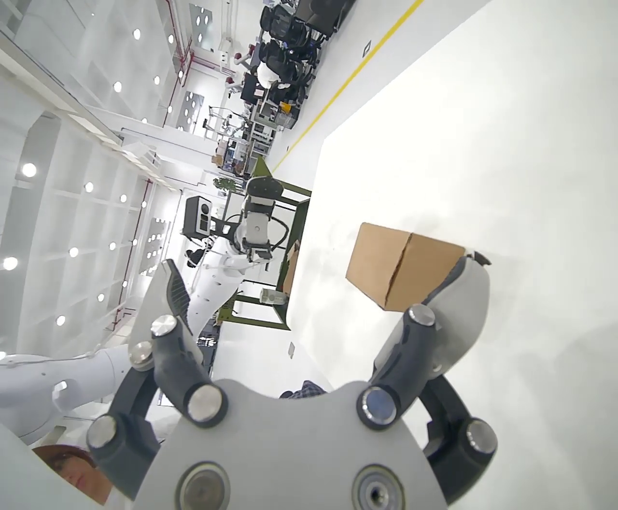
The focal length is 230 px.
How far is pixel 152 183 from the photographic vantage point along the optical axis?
5938 mm

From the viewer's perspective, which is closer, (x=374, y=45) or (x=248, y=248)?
(x=248, y=248)

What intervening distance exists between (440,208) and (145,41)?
21.607 ft

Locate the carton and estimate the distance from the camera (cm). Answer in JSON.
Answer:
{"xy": [402, 266], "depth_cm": 22.0}

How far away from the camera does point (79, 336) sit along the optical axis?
14.747 ft

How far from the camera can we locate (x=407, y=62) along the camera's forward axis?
137.1cm

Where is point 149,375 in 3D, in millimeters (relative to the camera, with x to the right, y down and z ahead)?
(-51, 44, 75)

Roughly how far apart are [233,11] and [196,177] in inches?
143.18

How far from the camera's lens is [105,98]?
386.0 cm

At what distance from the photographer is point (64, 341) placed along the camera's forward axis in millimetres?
4097

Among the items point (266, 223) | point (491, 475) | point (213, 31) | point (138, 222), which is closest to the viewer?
point (491, 475)

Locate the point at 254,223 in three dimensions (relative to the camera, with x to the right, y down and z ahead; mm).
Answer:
(-82, -36, 396)

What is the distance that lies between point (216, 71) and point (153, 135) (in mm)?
2320

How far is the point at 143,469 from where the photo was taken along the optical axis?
0.176 feet

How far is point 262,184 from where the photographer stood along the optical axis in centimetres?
35.5

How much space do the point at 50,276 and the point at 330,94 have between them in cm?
517.8

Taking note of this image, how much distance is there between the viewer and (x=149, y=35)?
4354mm

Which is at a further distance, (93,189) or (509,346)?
(93,189)
